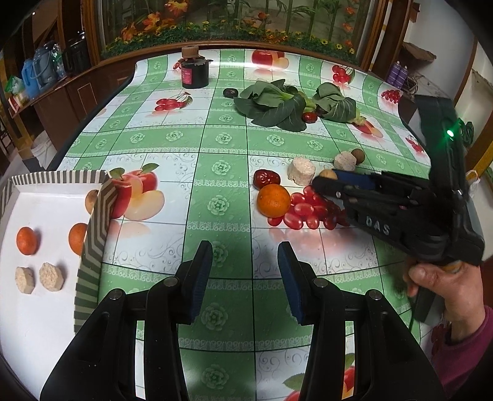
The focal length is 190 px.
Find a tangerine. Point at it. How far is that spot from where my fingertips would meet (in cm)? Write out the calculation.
Where the fingertips would meet: at (243, 251), depth ≈ 13.1 cm
Tangerine: at (273, 198), depth ≈ 16.3 cm
Ahead = object depth − fingertip depth = 16.3 − 13.1 = 3.2 cm
Right of the fingertips ≈ 2.5 cm
Down from the fingertips ≈ -3.7 cm
Distance = √(ahead² + right² + down²) = √(3.2² + 2.5² + (-3.7)²) = 5.5 cm
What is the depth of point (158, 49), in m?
0.72
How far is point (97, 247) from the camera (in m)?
0.13
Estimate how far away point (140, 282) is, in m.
0.13
